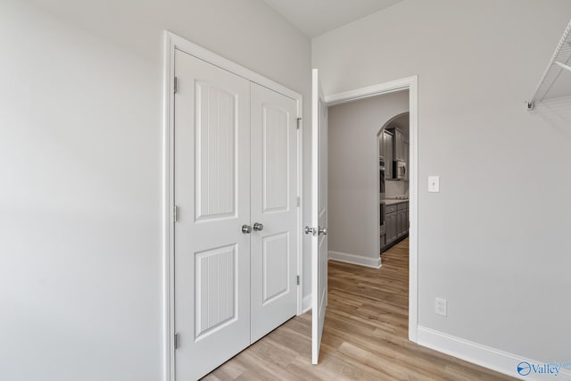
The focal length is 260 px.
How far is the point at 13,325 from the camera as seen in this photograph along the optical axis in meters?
1.01

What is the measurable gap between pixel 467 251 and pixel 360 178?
2.35 meters

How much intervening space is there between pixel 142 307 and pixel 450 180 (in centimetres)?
217

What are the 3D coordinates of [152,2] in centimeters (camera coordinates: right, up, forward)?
(-72, 101, 140)

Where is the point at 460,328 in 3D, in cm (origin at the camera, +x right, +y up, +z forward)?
(128, -101, 191)

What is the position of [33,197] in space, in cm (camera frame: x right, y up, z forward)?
(-101, -3, 105)

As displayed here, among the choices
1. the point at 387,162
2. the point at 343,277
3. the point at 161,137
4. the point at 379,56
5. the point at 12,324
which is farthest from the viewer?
the point at 387,162

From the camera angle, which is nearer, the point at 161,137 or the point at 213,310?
the point at 161,137

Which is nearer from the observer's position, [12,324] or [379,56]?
[12,324]

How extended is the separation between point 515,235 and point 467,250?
290 millimetres

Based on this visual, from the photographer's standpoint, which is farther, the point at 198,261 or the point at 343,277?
the point at 343,277

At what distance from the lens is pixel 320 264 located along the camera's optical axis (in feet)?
7.04

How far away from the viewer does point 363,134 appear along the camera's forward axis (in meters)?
4.09

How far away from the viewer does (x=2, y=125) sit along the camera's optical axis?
3.21 feet

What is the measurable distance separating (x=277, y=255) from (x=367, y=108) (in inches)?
112

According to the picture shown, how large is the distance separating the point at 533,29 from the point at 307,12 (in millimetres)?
1606

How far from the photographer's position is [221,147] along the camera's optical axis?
1.77 m

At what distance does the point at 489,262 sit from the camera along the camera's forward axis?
71.3 inches

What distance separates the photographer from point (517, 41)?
5.58ft

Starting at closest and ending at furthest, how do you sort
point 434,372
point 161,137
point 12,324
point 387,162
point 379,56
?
point 12,324 → point 161,137 → point 434,372 → point 379,56 → point 387,162

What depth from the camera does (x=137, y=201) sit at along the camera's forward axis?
1356 millimetres

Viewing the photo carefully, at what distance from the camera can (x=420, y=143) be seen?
2.06 meters

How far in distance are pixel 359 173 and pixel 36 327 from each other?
3.88 m
